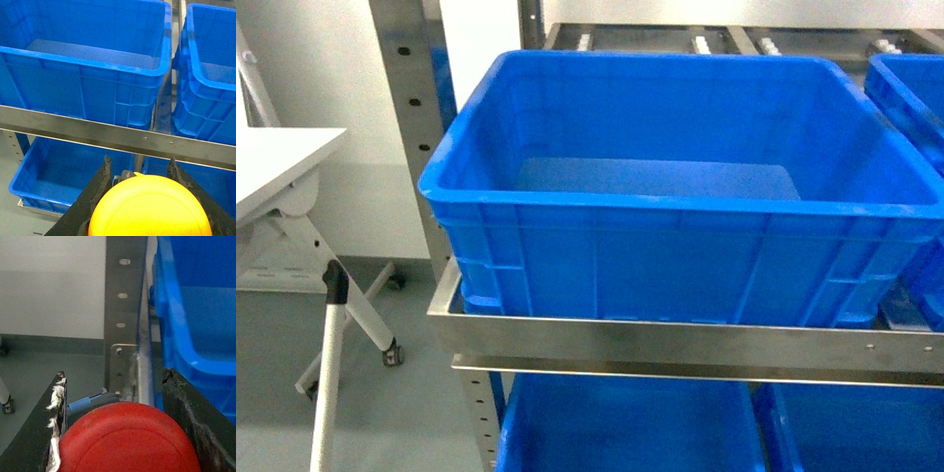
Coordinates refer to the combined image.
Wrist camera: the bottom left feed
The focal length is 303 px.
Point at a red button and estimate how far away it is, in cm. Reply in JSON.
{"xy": [132, 443], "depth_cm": 7.0}
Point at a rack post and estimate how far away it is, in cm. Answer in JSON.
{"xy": [132, 239], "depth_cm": 36.1}
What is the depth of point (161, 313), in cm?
36.4
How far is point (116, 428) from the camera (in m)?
0.071
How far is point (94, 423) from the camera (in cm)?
7.2
